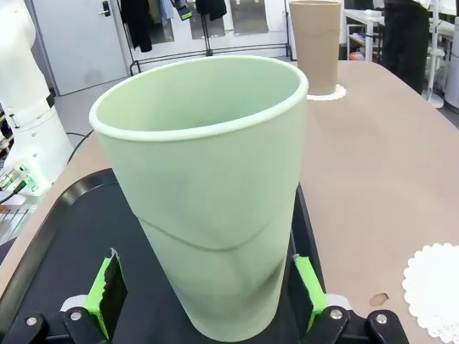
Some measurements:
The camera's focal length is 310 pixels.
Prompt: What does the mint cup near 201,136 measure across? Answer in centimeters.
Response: 7.0cm

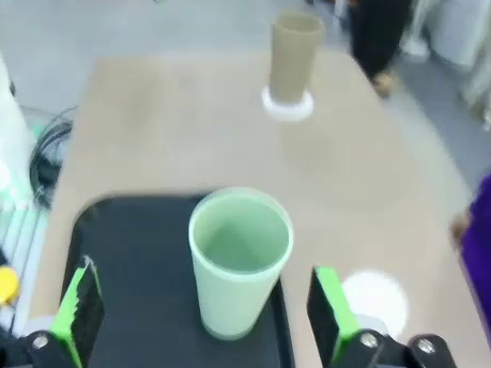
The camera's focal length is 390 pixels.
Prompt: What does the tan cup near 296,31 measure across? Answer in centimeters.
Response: 7.1cm

